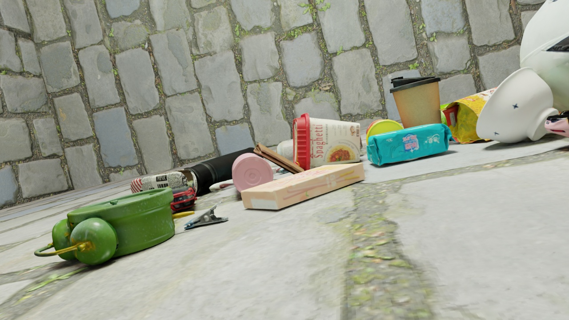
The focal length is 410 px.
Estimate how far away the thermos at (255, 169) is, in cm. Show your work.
Edges: (232, 179), (270, 166)
Actual span across the line of sight ≈ 7.3 cm
Span in the image = √((270 - 232)² + (179 - 166)²) = 40 px
Depth = focal length × actual span / span in the image = 410 × 7.3 / 40 = 74.8 cm
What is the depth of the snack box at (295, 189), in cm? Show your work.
Edges: (243, 205), (363, 168)
Actual span across the line of sight ≈ 17.3 cm
Span in the image = √((363 - 243)² + (205 - 168)²) = 126 px
Depth = focal length × actual span / span in the image = 410 × 17.3 / 126 = 56.3 cm
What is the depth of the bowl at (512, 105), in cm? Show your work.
Edges: (480, 112), (558, 112)
Actual span across the line of sight ≈ 11.1 cm
Span in the image = 558 - 480 = 78 px
Depth = focal length × actual span / span in the image = 410 × 11.1 / 78 = 58.3 cm
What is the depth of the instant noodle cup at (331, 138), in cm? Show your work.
Edges: (293, 141), (361, 141)
Actual span across the line of sight ≈ 13.6 cm
Span in the image = 361 - 293 = 68 px
Depth = focal length × actual span / span in the image = 410 × 13.6 / 68 = 82.0 cm
